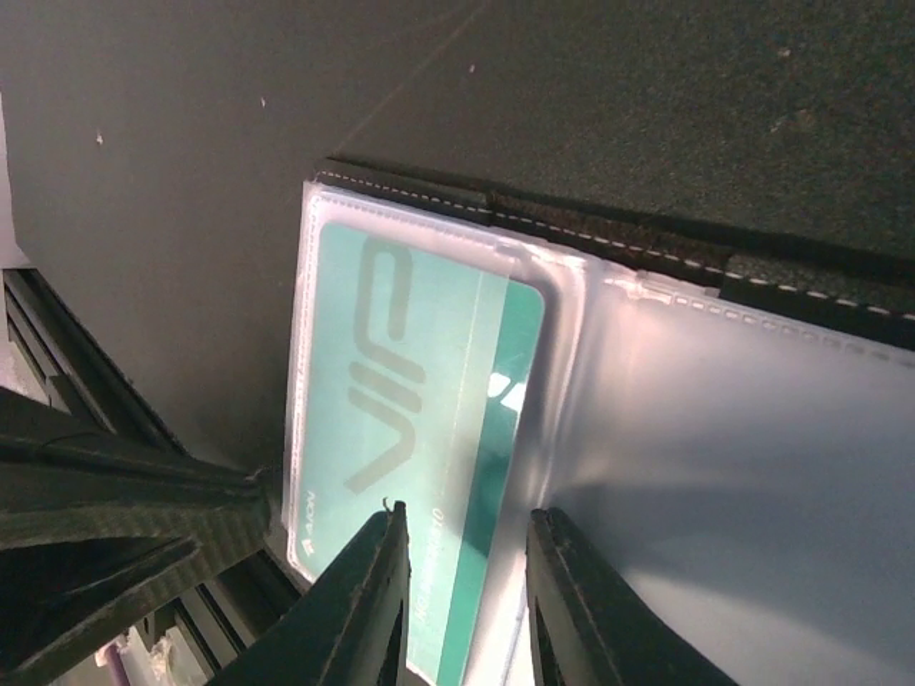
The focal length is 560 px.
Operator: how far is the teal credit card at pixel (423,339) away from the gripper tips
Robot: Roughly 0.036m
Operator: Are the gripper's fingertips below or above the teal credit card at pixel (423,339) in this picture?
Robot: Below
